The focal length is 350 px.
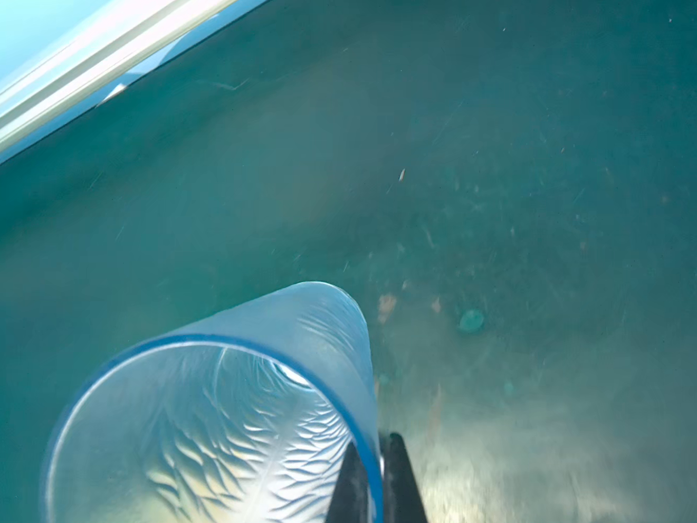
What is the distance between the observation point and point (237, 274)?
347mm

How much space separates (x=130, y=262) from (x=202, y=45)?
0.733 ft

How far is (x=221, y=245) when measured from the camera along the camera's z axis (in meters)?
0.354

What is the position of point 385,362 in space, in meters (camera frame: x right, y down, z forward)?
(0.032, 0.080, 0.301)

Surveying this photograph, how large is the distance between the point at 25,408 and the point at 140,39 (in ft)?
1.348

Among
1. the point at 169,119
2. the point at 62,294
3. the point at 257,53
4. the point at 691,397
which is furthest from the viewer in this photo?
the point at 62,294

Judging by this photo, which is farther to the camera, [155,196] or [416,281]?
[155,196]

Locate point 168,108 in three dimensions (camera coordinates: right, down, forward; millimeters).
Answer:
(-187, -149, 379)

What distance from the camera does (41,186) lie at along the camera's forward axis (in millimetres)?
433

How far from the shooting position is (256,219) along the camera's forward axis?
34.3 cm

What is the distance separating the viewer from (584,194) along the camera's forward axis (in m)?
0.258

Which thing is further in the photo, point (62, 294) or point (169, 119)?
point (62, 294)

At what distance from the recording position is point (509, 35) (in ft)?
0.912

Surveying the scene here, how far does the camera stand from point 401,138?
0.302m

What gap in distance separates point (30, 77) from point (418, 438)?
1.489 feet

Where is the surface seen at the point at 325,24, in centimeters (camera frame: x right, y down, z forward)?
(-2.0, -20.2, 32.7)

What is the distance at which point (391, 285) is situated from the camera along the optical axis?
0.300 metres

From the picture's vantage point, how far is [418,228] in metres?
0.295

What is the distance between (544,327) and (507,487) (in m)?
0.118

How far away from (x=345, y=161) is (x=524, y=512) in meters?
0.298

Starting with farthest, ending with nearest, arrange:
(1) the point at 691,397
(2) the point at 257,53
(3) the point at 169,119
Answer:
(3) the point at 169,119
(2) the point at 257,53
(1) the point at 691,397

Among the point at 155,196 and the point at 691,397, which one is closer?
the point at 691,397

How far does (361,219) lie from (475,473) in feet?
0.697
